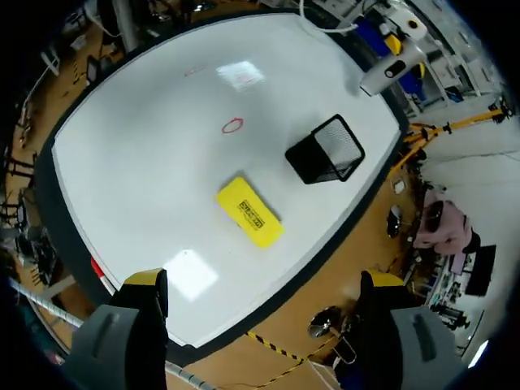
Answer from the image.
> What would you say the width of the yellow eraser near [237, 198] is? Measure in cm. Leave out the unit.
4.7
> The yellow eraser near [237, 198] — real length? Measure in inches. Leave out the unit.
4.2
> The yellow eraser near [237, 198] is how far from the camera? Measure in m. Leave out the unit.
0.242
